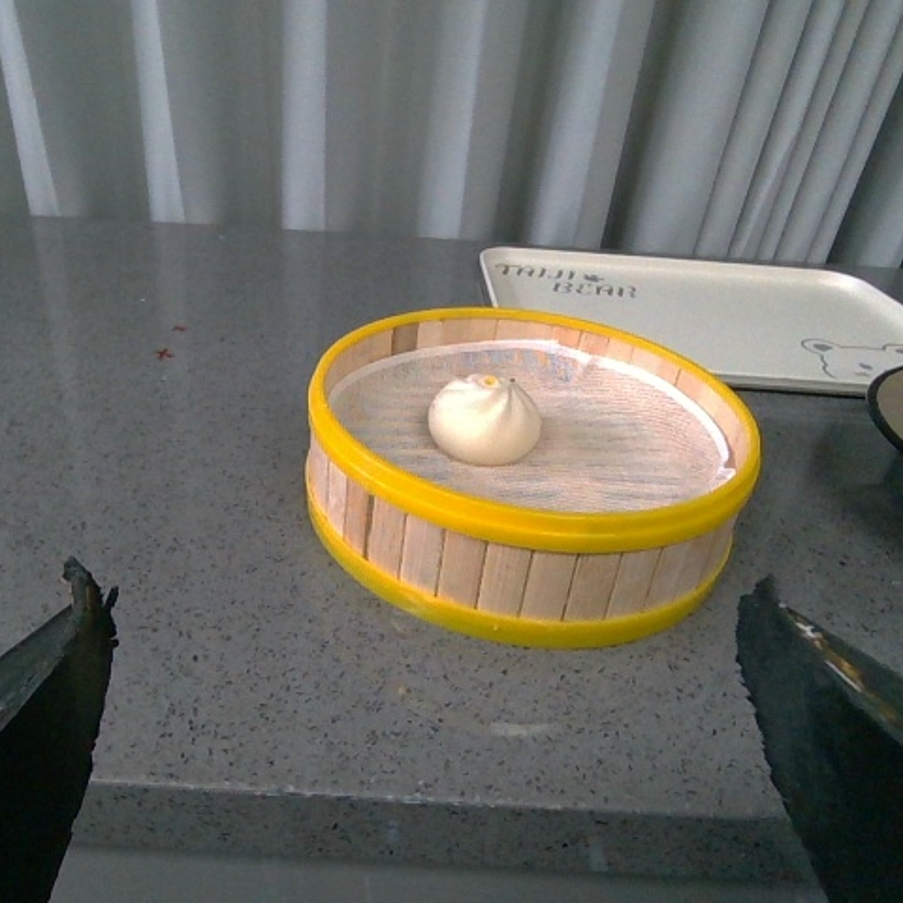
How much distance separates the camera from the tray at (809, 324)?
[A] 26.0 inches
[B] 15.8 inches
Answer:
[A] 26.0 inches
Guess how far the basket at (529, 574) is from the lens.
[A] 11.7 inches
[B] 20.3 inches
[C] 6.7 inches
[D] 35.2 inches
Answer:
[A] 11.7 inches
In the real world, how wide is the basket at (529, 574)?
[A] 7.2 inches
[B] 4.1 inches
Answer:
[A] 7.2 inches
